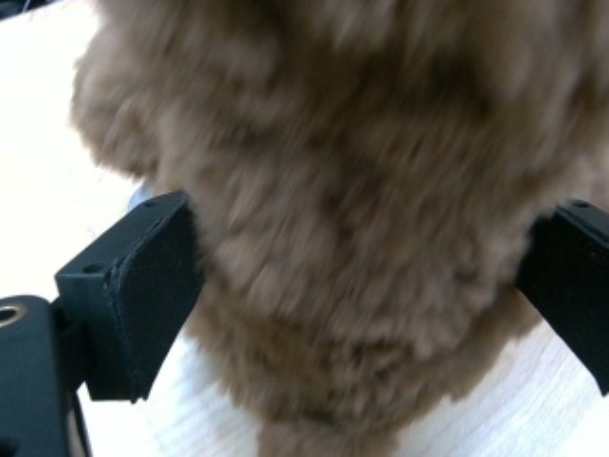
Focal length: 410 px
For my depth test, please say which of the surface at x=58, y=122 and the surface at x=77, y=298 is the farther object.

surface at x=58, y=122

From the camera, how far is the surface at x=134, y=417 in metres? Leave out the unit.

0.18

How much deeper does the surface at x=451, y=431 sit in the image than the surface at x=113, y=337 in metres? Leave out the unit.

0.09

